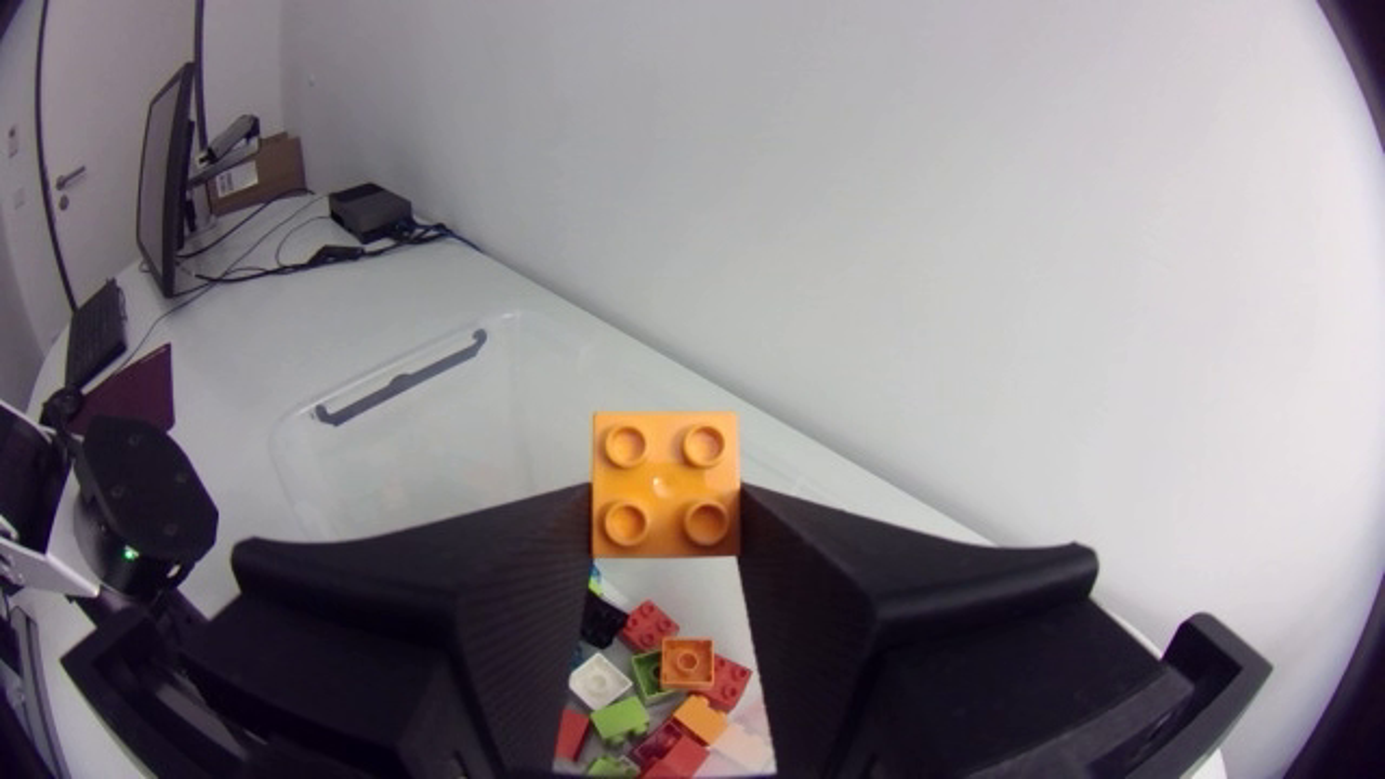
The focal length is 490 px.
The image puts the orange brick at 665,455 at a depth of 3.8 in.
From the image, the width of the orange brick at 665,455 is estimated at 1.2 in.
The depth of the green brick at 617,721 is 9.1 in.
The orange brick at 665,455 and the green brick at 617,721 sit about 9.2 in from each other.
